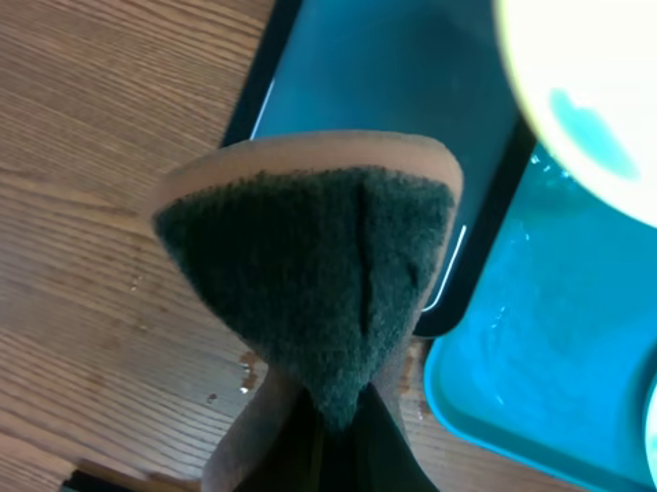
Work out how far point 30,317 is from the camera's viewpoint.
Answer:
around 335 mm
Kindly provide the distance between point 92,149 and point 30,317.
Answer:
around 135 mm
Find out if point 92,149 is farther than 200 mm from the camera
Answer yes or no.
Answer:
yes
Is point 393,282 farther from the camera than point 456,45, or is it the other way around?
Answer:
point 456,45
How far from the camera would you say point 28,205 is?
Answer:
around 330 mm
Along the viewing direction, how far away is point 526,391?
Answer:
around 324 mm
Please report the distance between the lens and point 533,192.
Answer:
around 314 mm
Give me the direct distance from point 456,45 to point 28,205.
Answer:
around 330 mm
